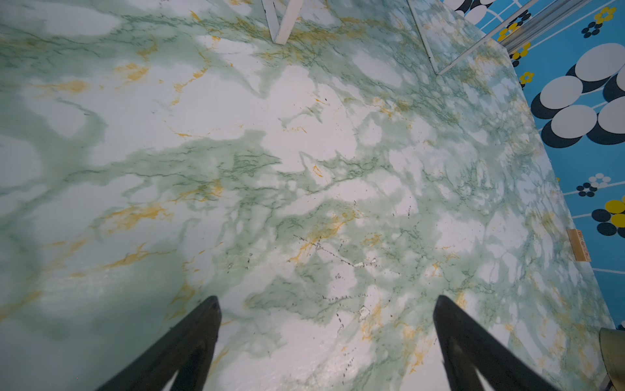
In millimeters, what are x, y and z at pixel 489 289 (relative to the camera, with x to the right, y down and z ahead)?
(204, 128, 275)

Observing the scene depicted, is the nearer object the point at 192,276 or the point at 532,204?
the point at 192,276

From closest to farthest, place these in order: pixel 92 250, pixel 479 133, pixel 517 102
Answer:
pixel 92 250 → pixel 479 133 → pixel 517 102

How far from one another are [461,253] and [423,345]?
11.5 centimetres

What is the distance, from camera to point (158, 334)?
120 mm

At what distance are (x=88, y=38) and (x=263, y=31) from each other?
4.99 inches

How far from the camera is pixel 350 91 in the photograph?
0.250 metres

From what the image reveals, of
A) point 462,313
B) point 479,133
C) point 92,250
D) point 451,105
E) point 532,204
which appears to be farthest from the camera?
point 532,204

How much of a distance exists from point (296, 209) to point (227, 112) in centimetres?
9.1

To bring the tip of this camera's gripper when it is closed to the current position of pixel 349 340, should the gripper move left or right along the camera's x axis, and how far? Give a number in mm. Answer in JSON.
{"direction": "right", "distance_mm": 19}

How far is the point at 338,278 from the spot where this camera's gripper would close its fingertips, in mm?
90

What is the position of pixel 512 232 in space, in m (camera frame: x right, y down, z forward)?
(0.294, 0.077, 0.346)

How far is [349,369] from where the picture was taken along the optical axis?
0.165 m

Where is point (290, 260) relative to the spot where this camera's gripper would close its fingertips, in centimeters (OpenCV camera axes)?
(-2.6, 0.5, 7.2)

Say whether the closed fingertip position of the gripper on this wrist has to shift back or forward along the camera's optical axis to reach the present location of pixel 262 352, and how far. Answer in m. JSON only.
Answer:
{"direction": "forward", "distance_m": 0.047}

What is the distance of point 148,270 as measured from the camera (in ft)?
0.409

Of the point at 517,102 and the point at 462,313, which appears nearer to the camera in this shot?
the point at 462,313

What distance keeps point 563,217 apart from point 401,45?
0.511m

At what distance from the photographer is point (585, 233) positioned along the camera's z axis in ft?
1.714

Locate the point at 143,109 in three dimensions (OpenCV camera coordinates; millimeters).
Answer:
(-122, -45, 145)

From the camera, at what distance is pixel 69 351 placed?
0.104 metres

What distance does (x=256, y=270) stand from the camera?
6.01 inches

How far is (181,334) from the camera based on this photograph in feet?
0.234

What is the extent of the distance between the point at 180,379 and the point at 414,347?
7.62 inches

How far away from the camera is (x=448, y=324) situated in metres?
0.084

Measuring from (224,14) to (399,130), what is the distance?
0.216m

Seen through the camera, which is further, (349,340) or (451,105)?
(451,105)
